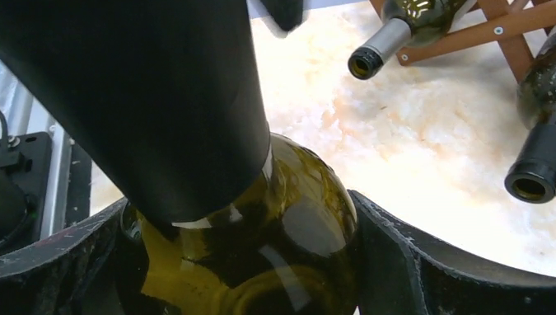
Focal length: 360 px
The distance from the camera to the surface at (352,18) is 19.9 inches.
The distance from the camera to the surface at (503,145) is 14.6 inches.
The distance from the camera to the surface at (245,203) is 3.6 inches.
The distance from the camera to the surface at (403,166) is 13.9 inches.
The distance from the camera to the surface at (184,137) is 2.6 inches.
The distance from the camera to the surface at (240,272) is 3.7 inches.
